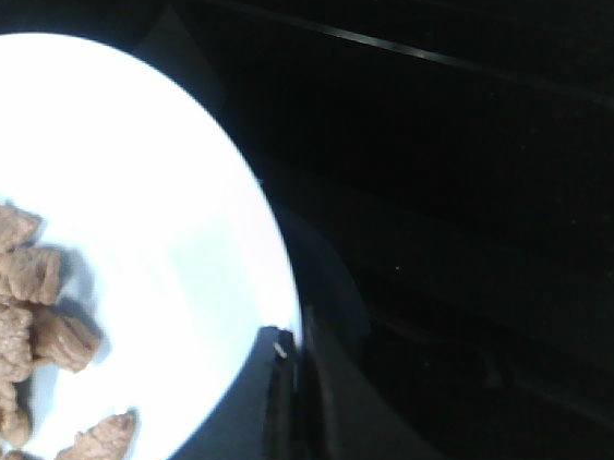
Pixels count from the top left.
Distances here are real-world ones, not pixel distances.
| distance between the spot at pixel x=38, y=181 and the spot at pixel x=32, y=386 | 6 centimeters |
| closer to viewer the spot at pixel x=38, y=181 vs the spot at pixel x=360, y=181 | The spot at pixel x=38, y=181 |
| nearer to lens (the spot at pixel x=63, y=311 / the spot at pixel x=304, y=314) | The spot at pixel x=304, y=314 |
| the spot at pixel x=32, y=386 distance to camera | 15 centimeters |
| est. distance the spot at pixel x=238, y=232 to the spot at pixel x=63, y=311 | 7 centimeters |
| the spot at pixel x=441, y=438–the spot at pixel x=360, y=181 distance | 9 centimeters |
